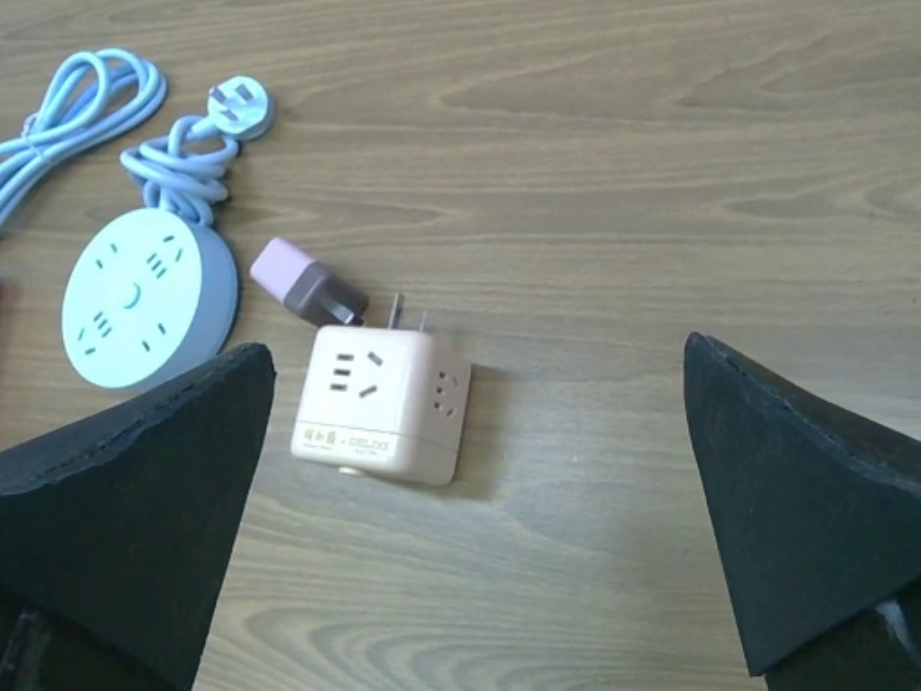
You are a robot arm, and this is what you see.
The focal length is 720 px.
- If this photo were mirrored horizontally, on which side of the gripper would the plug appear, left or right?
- right
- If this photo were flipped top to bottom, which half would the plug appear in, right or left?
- left
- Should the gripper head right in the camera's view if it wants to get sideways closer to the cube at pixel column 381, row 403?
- no
